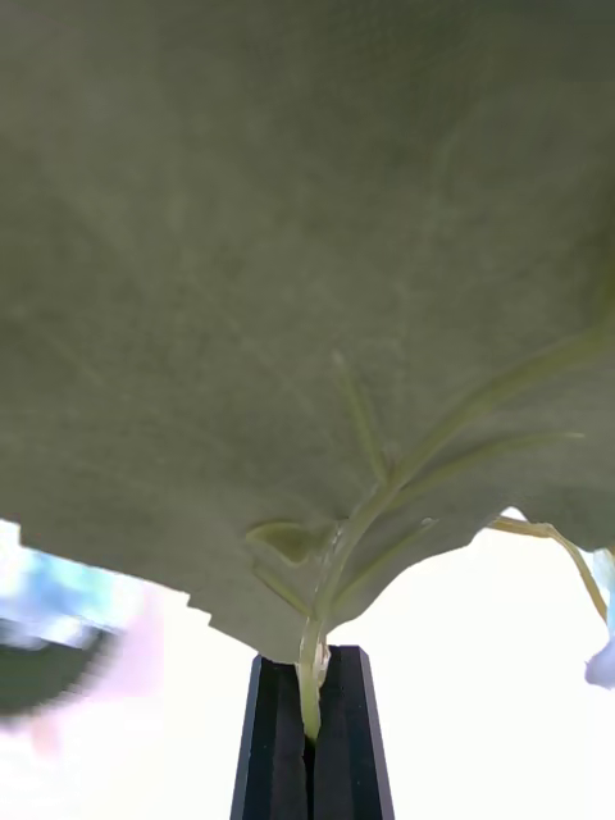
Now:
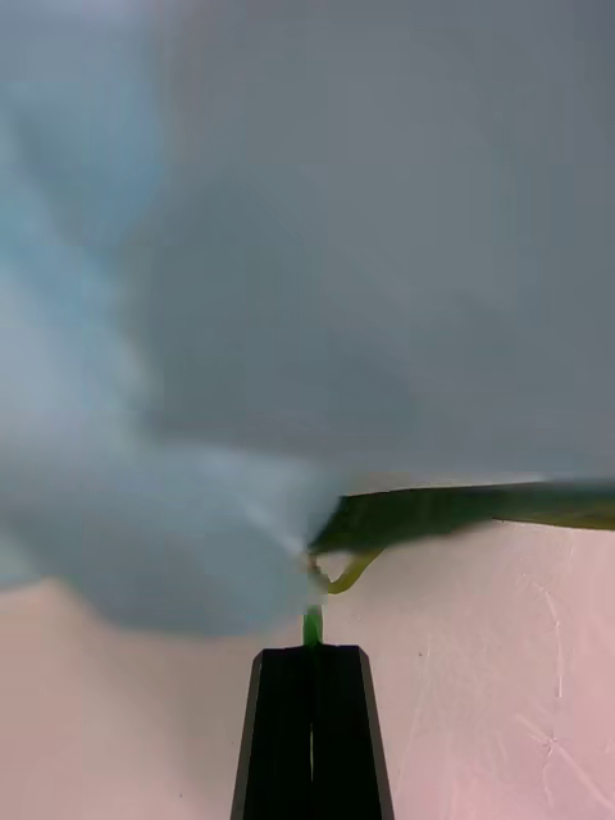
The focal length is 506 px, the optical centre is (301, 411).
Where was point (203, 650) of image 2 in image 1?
out of view
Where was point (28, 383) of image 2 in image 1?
out of view
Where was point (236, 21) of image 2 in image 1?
out of view
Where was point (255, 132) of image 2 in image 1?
out of view
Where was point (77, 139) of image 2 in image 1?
out of view
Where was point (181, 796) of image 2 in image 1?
out of view
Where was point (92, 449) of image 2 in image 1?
out of view
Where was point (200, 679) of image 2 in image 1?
out of view
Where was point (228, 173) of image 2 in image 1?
out of view
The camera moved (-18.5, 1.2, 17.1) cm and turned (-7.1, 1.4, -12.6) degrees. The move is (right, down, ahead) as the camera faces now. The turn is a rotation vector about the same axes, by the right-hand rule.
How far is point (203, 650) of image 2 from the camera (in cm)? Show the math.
In image 1: out of view, so can't triangulate
Depth by eye ≈ 12.9 cm
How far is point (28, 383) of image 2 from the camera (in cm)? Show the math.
In image 1: out of view, so can't triangulate
Depth by eye ≈ 14.2 cm
